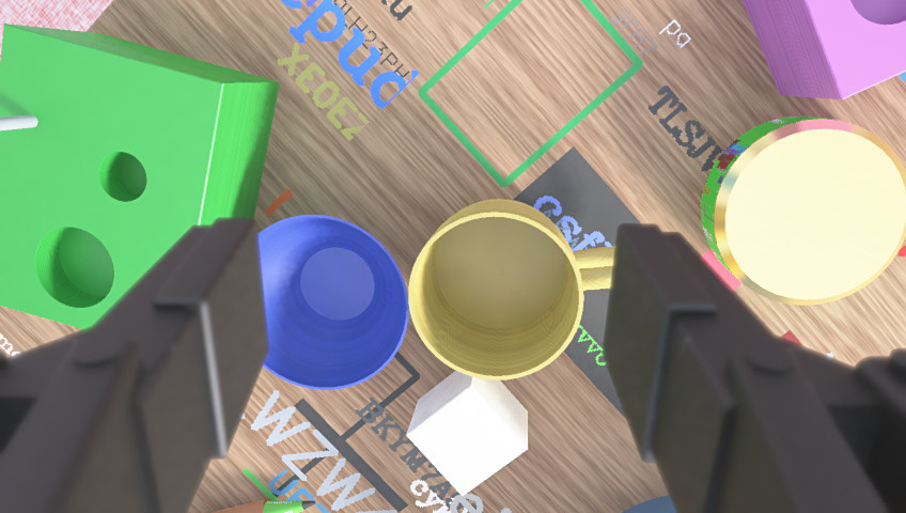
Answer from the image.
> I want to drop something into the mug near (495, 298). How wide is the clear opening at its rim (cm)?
7.3 centimetres
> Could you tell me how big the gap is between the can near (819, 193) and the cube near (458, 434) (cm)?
12.7 centimetres
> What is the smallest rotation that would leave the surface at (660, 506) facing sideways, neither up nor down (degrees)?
16 deg
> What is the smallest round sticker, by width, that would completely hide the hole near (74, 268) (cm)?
3.8 centimetres
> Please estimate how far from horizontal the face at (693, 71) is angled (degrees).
0 deg
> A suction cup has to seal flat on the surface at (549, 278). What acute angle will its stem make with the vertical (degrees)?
0 deg
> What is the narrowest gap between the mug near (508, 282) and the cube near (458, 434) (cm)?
1.4 centimetres
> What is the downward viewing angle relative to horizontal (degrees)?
75 deg
